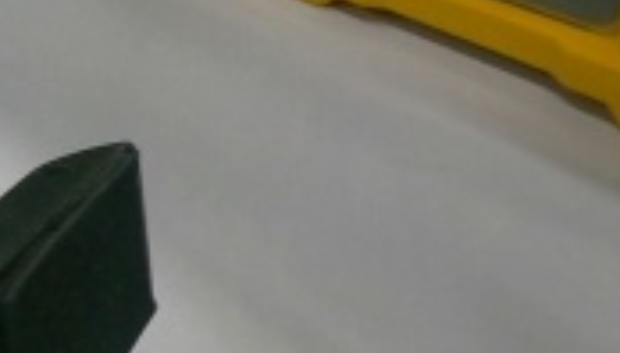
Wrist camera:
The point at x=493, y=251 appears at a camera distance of 8.6 inches.
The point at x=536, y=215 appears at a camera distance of 9.0 inches.
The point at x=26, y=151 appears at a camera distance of 10.6 inches.
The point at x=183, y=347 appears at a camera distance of 8.0 inches.
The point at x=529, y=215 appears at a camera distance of 9.0 inches.
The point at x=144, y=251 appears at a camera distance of 4.0 inches.
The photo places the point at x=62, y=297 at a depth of 3.3 inches.
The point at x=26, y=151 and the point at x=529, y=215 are 6.5 inches apart.
